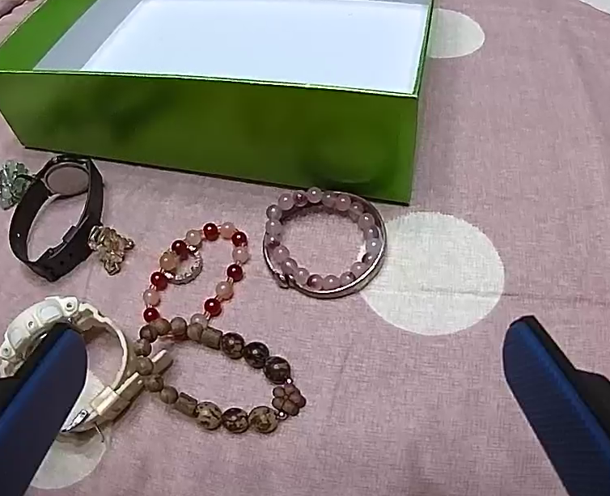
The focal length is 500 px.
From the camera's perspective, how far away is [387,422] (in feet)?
0.660

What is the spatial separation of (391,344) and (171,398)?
0.100m

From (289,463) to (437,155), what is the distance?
18.3cm

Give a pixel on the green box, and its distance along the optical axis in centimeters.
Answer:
(208, 117), 24.0 centimeters

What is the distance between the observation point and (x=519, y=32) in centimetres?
33.4

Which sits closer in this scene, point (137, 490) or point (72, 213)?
point (137, 490)

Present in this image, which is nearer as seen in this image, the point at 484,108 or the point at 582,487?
the point at 582,487

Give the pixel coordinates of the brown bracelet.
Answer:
(224, 372)

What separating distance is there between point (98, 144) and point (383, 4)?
24.6 cm

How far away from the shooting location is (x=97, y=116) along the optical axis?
26.3 cm

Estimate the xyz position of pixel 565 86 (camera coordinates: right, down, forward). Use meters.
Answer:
(0.181, -0.106, 0.297)

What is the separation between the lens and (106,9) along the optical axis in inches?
14.48

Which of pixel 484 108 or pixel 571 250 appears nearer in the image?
pixel 571 250

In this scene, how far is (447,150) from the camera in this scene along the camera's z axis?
0.908 ft

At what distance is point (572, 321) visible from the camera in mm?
213

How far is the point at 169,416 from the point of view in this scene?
0.693 ft

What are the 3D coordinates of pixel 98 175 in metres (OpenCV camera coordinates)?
(-0.121, -0.040, 0.273)

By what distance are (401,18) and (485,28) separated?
0.066 meters

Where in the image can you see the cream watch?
[49,315]

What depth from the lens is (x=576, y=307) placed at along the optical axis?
0.710 ft
